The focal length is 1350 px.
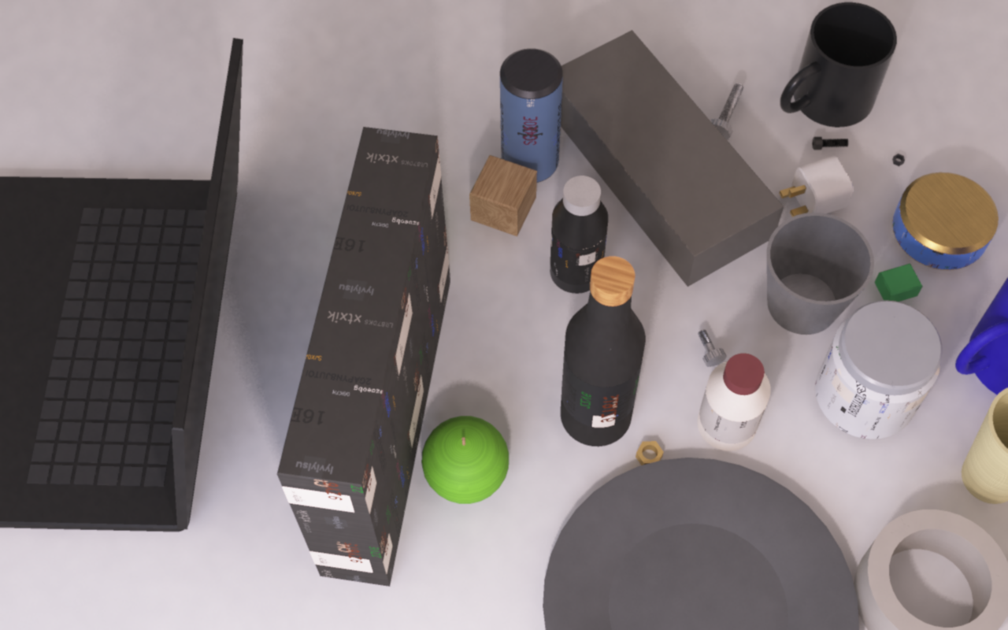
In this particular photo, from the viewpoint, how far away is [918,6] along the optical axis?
1335 mm

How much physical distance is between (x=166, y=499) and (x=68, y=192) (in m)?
0.319

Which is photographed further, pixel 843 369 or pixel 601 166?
pixel 601 166

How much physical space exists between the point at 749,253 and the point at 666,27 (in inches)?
10.40

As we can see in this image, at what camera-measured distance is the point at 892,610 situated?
3.282ft

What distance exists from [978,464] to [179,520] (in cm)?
62.3

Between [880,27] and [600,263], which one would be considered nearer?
[600,263]

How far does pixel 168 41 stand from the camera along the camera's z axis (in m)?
1.323

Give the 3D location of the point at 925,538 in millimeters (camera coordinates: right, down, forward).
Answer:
(326, 173, 1049)

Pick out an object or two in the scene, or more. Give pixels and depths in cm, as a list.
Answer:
- can [531, 110]: 113.9 cm
- bottle [602, 358]: 98.5 cm

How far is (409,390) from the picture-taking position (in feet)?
3.375

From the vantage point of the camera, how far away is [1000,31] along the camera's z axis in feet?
4.328

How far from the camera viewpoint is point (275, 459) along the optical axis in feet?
3.653

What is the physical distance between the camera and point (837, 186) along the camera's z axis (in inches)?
46.87

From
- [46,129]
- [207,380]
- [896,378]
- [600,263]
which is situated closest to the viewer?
[600,263]

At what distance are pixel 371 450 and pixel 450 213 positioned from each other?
384 mm

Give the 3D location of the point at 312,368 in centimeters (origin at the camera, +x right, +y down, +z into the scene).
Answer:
(-12.9, 3.6, 90.9)

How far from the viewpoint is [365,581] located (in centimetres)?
105.9
